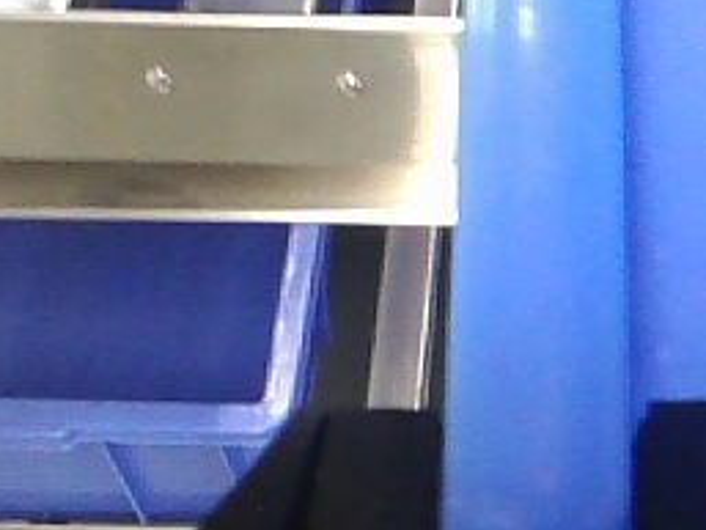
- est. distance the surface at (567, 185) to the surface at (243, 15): 0.305 metres.
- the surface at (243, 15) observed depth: 0.407 metres.
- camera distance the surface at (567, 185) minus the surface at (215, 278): -0.856 metres.
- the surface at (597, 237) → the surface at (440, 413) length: 0.020 metres.
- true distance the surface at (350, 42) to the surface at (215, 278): 0.586 metres.
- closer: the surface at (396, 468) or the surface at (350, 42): The surface at (396, 468).
